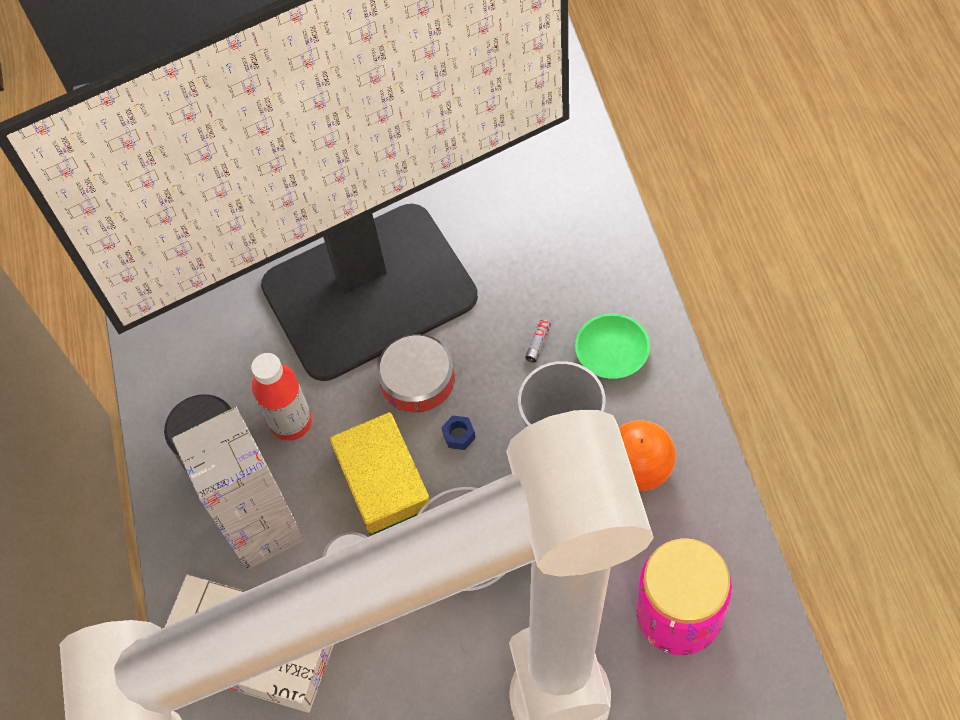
<question>Give me the range from the camera to the box at <238, 488>. Measure in m.</question>
<answer>I'd say 1.23 m.</answer>
<question>Give me the range from the camera to the nut at <454, 424>. Measure in m.</question>
<answer>I'd say 1.43 m.</answer>
<question>Give me the range from the camera to the battery at <537, 341>. Measure in m.</question>
<answer>I'd say 1.47 m.</answer>
<question>Give me the range from the camera to the can at <416, 373>. Measure in m.</question>
<answer>I'd say 1.44 m.</answer>
